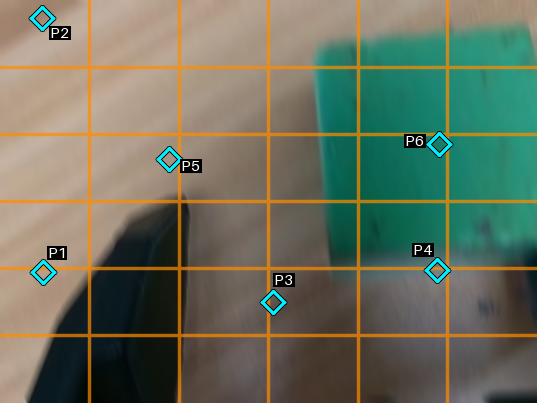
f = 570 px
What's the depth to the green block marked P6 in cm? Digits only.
9.7
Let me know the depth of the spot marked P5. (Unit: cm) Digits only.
14.2
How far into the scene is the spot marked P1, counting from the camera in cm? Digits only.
13.8
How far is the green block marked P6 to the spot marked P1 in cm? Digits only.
9.7
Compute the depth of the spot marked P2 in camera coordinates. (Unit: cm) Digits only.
15.6
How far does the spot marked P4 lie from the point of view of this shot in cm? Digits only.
12.8
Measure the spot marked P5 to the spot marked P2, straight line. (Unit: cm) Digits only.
5.7
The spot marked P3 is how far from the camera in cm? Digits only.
13.1
